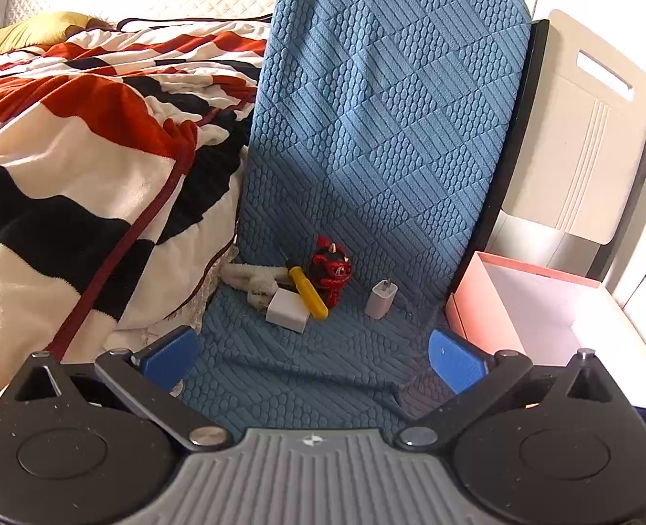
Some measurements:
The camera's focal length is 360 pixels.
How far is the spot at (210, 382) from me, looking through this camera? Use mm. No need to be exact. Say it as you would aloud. Three hundred sixty-six millimetres
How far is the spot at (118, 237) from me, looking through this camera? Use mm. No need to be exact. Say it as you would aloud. Two hundred fifty-five millimetres
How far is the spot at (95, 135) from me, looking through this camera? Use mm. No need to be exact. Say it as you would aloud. Three hundred thirteen millimetres
